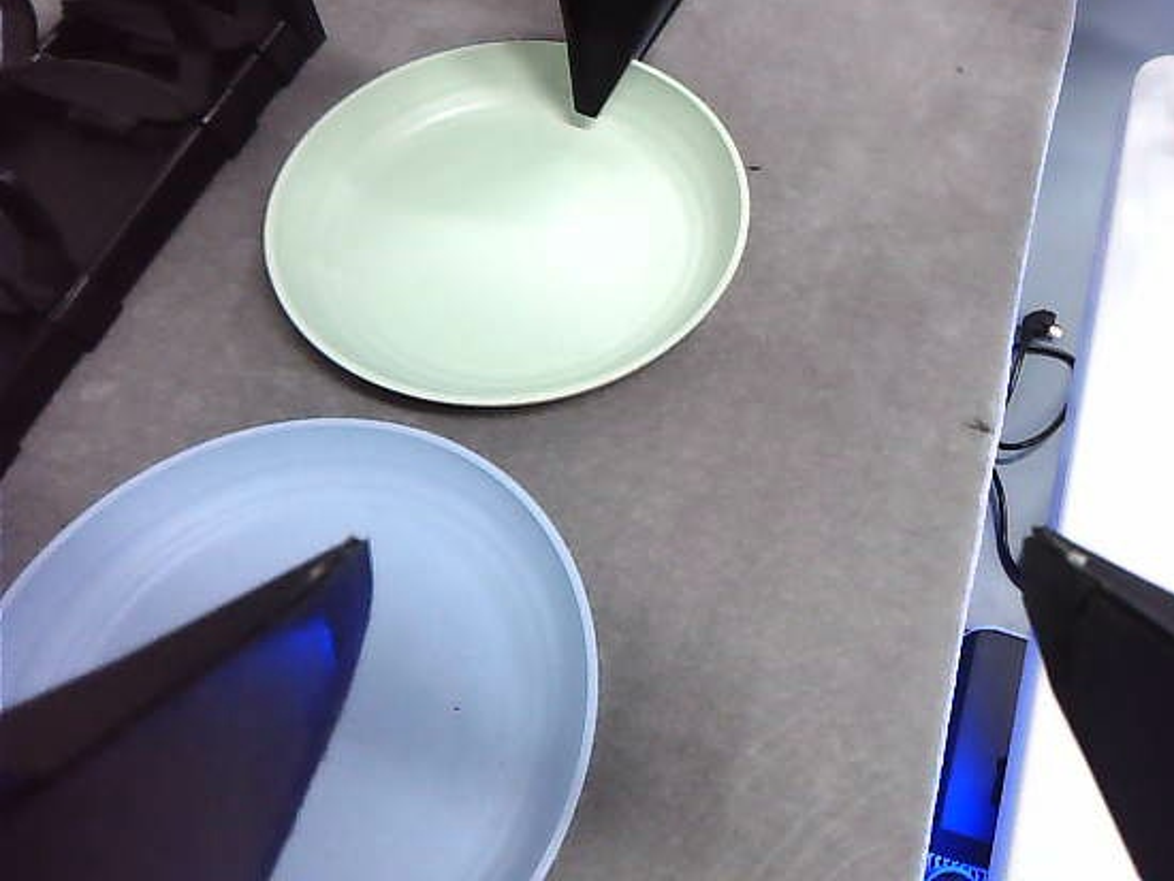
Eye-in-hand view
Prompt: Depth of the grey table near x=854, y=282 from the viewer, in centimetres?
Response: I'd estimate 41.7 cm.

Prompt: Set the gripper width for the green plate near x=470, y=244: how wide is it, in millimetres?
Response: Around 200 mm, I'd say.

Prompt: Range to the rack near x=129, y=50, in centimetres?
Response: 46.0 cm or so.

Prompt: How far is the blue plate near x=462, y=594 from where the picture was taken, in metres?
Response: Roughly 0.336 m from the viewpoint.

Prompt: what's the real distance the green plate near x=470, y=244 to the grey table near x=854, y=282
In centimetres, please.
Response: Roughly 16.7 cm in a straight line.

